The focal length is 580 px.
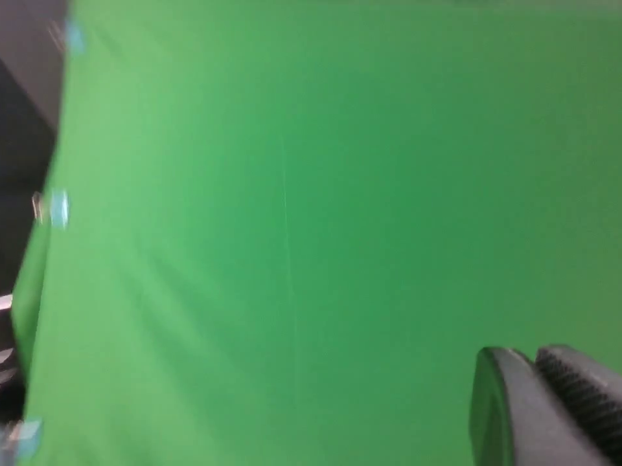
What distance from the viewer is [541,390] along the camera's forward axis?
0.317ft

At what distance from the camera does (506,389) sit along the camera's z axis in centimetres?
9.8

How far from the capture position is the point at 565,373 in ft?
0.334

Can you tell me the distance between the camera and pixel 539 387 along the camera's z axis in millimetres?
98

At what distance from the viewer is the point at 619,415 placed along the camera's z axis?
0.091 metres

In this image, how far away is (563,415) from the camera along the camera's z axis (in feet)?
0.298

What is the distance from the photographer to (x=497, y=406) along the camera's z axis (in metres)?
0.100

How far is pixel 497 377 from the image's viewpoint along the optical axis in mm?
103

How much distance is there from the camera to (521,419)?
0.296ft
